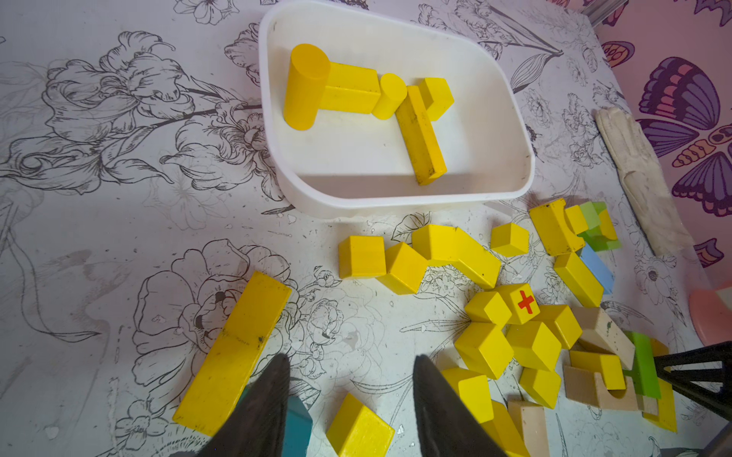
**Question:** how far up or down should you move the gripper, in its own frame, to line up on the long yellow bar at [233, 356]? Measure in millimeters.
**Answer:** The gripper should go 57 mm down.

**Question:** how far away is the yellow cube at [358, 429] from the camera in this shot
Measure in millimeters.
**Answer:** I'd say 165 mm.

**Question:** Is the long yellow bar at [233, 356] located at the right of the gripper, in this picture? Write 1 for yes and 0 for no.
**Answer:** 0

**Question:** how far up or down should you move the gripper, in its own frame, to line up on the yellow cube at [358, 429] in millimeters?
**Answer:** Approximately 97 mm down.

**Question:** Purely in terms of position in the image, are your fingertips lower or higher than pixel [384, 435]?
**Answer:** The fingertips are higher in the image.

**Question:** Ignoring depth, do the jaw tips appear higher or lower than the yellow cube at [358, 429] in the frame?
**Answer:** In the frame, the jaw tips appear higher than the yellow cube at [358, 429].

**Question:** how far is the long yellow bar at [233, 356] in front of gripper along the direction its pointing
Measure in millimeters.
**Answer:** I'd say 49 mm.

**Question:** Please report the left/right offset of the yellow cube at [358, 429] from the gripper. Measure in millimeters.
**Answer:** Maybe 3 mm right.

